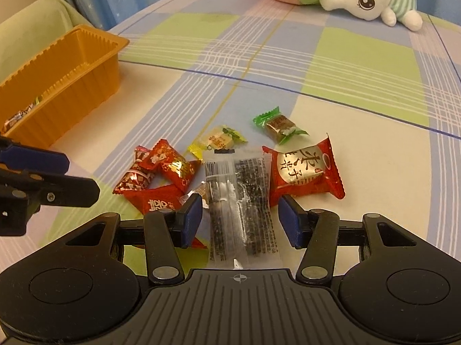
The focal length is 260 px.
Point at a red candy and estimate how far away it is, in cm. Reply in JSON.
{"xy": [305, 171], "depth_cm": 16.8}
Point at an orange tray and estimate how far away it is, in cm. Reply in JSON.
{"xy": [84, 55], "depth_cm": 36.9}
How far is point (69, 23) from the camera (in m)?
0.949
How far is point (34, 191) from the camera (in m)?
0.095
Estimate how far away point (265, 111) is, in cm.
25.0
